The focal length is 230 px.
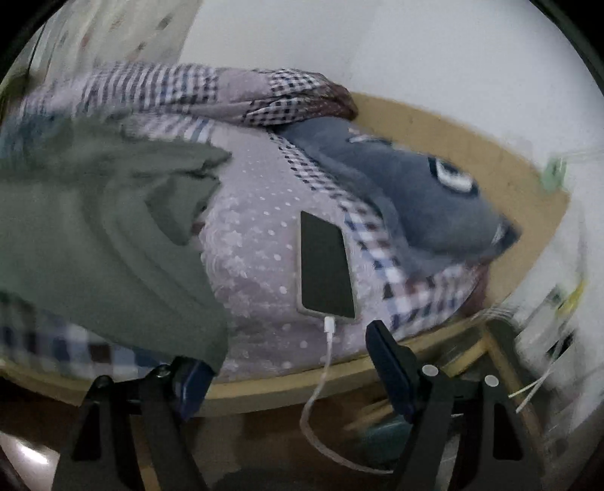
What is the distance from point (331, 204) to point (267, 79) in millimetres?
802

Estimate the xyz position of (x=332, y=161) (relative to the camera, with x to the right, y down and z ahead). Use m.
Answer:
(0.101, -0.294, 0.638)

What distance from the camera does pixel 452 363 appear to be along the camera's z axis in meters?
0.32

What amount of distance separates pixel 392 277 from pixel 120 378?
0.36 m

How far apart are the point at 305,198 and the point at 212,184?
17.0 cm

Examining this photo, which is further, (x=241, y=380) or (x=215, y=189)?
(x=215, y=189)

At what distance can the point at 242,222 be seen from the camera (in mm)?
290

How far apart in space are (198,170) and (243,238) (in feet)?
0.67

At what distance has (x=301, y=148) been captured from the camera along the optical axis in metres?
0.85

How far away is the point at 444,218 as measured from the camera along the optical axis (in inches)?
13.74

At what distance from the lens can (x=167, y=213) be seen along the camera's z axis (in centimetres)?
24.1

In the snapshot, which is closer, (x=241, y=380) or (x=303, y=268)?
(x=241, y=380)

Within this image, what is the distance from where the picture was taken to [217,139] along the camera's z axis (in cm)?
60.8

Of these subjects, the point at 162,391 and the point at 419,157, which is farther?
the point at 419,157

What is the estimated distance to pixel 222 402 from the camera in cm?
20.9

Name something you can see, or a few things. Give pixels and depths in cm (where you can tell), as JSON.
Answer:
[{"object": "black-screened phone", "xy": [327, 264], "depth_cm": 29.8}, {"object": "white cable", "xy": [321, 385]}]

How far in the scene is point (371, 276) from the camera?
328 millimetres

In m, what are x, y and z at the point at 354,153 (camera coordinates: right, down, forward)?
(0.151, -0.288, 0.563)
